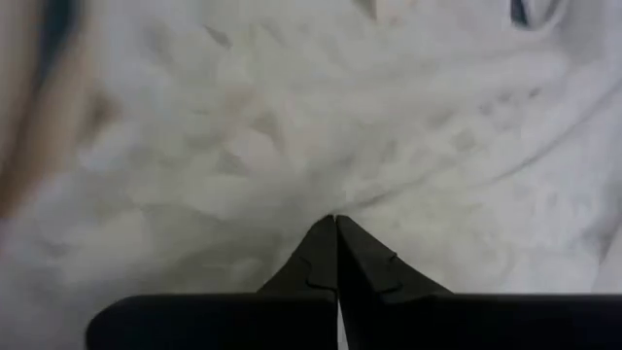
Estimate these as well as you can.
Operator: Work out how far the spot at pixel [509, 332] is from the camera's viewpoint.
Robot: 4 centimeters
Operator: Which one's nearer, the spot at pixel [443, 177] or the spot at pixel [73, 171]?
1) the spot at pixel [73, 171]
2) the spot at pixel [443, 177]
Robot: 1
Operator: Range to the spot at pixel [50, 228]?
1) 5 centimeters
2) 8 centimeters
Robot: 2
